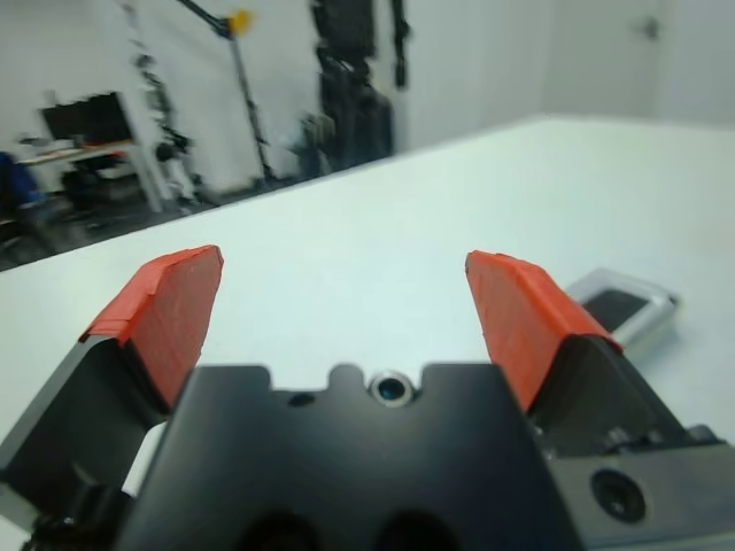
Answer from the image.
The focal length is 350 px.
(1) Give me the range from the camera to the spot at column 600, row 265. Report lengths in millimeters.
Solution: Somewhere near 287 mm.
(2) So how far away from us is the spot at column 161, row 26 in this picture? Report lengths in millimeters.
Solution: Close to 2239 mm.
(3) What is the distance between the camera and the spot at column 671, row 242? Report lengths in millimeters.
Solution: Close to 301 mm.
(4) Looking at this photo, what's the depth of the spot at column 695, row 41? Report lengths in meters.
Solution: It's roughly 0.713 m from the lens.
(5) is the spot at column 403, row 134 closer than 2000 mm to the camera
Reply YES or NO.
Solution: NO
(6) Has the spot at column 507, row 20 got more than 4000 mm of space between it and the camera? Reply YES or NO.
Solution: NO
